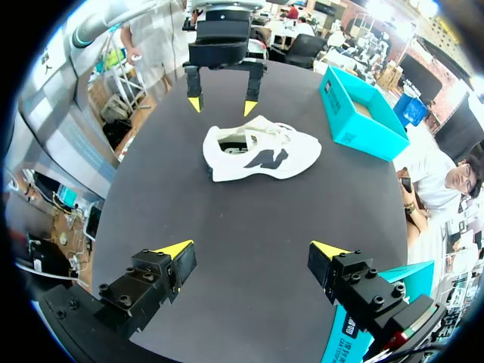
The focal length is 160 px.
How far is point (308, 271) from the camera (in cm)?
29.6
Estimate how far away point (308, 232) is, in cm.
33.3
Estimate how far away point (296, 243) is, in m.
0.320
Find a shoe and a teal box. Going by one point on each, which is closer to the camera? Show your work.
Shoe: pixel (261, 147), depth ~ 30.5 cm
Teal box: pixel (365, 124), depth ~ 35.4 cm
Depths: 30.5 < 35.4
Answer: shoe
